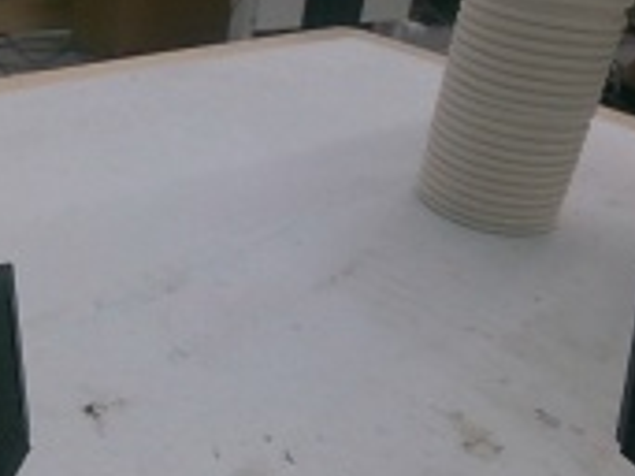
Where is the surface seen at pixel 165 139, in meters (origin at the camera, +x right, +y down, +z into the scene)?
(-0.082, -0.052, 0.432)

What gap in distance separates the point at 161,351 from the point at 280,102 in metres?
0.293

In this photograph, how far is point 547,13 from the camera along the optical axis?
0.352 m

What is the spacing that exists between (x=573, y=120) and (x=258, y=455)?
0.748ft

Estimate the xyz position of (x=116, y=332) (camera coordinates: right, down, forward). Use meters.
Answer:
(-0.068, 0.032, 0.267)

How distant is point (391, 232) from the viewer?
1.234 ft

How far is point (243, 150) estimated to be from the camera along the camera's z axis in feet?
1.435

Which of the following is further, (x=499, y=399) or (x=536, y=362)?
(x=536, y=362)

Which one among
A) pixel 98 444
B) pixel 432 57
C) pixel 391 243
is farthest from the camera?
pixel 432 57

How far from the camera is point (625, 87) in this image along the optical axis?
11.359ft

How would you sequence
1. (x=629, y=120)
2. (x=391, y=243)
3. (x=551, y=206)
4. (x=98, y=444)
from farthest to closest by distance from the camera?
(x=629, y=120) → (x=551, y=206) → (x=391, y=243) → (x=98, y=444)

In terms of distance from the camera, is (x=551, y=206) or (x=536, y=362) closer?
(x=536, y=362)

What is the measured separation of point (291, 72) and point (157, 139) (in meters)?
0.192

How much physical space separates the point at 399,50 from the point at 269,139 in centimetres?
31.1

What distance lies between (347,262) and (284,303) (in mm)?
50

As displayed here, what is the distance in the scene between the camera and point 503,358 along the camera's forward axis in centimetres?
29.7

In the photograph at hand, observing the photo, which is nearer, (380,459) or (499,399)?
(380,459)

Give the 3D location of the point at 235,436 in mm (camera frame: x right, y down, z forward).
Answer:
(-24, 58, 230)

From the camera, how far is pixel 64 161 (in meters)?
0.384

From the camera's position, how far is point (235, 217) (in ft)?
1.184

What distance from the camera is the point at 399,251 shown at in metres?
0.362

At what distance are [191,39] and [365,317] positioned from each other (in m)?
2.622

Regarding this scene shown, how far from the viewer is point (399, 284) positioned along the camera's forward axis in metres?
0.333
